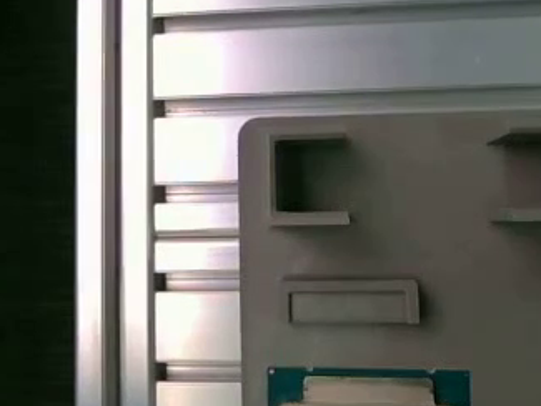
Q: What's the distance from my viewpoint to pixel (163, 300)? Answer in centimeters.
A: Roughly 30.4 cm.
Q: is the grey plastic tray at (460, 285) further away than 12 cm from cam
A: Yes.
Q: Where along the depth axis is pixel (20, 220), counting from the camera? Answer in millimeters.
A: Roughly 1214 mm.
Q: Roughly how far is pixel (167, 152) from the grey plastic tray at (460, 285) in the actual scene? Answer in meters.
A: Roughly 0.143 m.
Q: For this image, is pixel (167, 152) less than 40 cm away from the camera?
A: Yes.
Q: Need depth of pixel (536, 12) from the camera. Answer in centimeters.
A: Roughly 28.9 cm.
